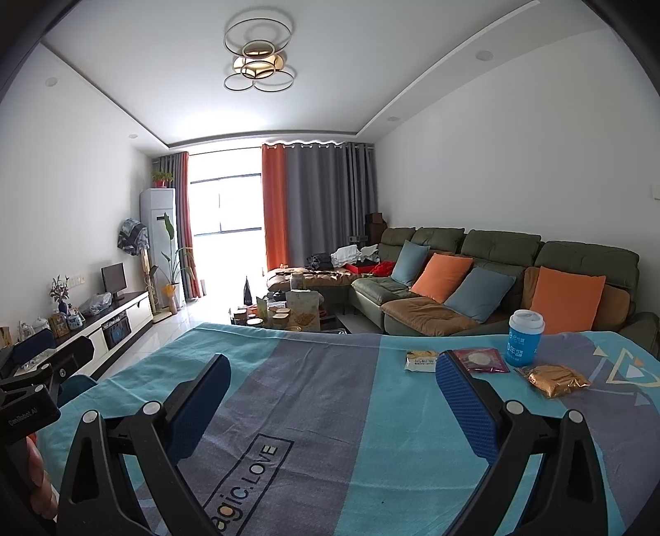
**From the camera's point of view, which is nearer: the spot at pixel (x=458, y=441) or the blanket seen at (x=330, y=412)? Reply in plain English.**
Looking at the spot at pixel (x=458, y=441) and the blanket seen at (x=330, y=412), the camera sits closer to the spot at pixel (x=458, y=441).

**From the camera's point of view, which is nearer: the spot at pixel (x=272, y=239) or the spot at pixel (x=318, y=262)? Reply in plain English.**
Looking at the spot at pixel (x=272, y=239) and the spot at pixel (x=318, y=262), the camera sits closer to the spot at pixel (x=318, y=262).

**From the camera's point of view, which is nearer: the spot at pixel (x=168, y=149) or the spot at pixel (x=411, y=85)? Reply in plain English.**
Looking at the spot at pixel (x=168, y=149) and the spot at pixel (x=411, y=85), the camera sits closer to the spot at pixel (x=411, y=85).

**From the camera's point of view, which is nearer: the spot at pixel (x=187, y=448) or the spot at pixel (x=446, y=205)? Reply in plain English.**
Looking at the spot at pixel (x=187, y=448) and the spot at pixel (x=446, y=205), the camera sits closer to the spot at pixel (x=187, y=448).

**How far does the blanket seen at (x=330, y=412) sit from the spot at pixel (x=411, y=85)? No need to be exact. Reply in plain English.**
A straight line from the spot at pixel (x=411, y=85) to the blanket seen at (x=330, y=412) would be 2.8 metres long.

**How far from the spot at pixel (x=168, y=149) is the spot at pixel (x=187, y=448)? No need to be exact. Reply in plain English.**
The actual distance between the spot at pixel (x=187, y=448) and the spot at pixel (x=168, y=149) is close to 4.1 metres.

